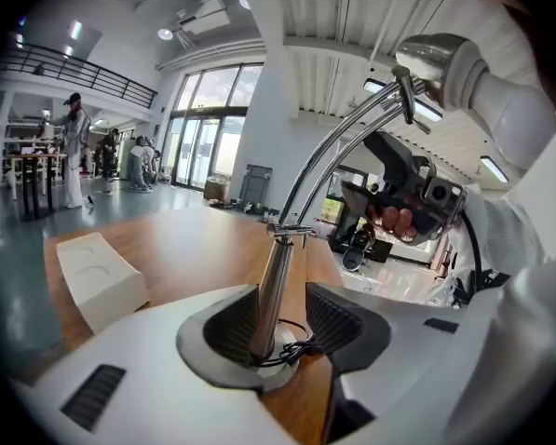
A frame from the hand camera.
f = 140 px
distance camera the surface at column 227, row 156
Measure in metres. Use a full sentence.
The camera is separated from the surface at column 227, row 156 by 3.7 metres.
Between the surface at column 227, row 156 and the surface at column 311, row 127, how far is it? Measure in metres. Use a full sentence.
The straight-line distance between the surface at column 311, row 127 and the surface at column 227, row 156 is 2.4 metres.
Find out if the surface at column 282, row 242 is farther than 0.22 metres from the camera
(yes/no)
No
I'm trying to figure out if the surface at column 311, row 127 or the surface at column 244, row 275 is closer to the camera. Which? Use a full sentence.
Of the surface at column 311, row 127 and the surface at column 244, row 275, nearest the camera position is the surface at column 244, row 275.
